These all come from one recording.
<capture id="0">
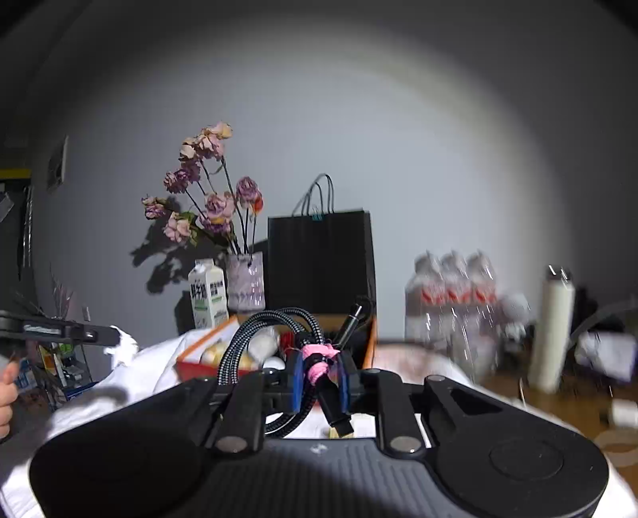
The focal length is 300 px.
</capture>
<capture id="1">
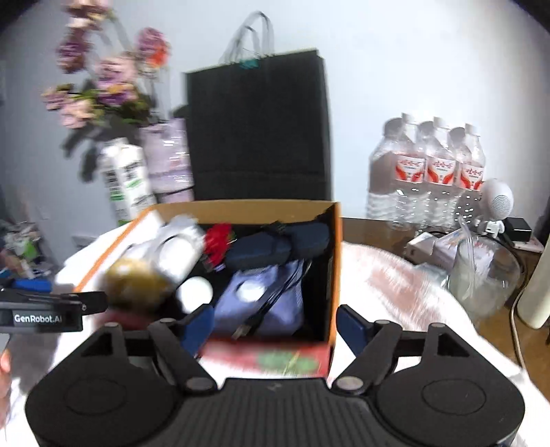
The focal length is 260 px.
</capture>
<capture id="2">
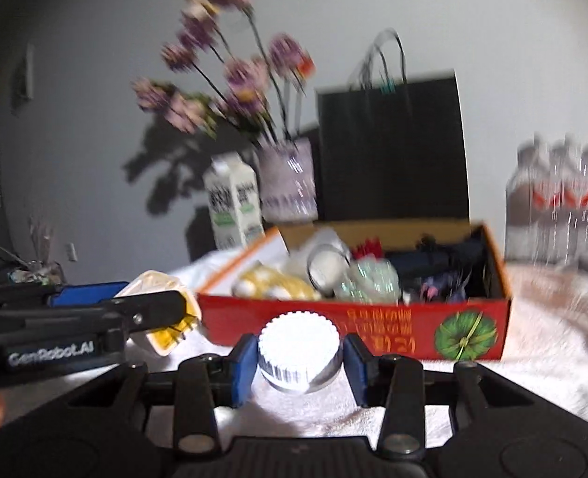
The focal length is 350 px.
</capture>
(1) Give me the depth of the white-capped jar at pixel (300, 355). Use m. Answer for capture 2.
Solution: Around 0.126 m.
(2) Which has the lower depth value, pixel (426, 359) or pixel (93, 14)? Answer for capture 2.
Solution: Pixel (426, 359) is closer.
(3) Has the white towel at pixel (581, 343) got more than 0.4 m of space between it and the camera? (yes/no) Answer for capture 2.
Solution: No.
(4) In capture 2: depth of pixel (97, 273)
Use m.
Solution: That's 1.335 m.
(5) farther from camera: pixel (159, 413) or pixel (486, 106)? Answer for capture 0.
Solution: Pixel (486, 106) is deeper.
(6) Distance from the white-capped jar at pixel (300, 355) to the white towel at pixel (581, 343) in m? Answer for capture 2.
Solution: Around 0.300 m.
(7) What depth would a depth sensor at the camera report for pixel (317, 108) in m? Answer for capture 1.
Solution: Around 0.329 m.
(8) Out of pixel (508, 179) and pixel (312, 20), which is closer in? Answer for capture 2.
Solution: Pixel (508, 179), by the look of it.
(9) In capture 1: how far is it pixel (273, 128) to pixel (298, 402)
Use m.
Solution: Roughly 0.398 m.
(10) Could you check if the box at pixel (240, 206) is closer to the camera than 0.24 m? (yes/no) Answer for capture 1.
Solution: No.
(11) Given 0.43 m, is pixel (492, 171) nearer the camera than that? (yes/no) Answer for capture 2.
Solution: No.
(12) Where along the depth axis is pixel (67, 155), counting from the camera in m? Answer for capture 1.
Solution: About 0.714 m from the camera.
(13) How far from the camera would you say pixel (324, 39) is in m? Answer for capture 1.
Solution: I'd say 0.344 m.
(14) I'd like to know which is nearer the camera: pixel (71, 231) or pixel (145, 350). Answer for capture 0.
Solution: Pretty sure it's pixel (145, 350).
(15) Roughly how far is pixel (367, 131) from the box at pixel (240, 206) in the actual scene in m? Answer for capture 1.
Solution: It comes to 0.279 m.
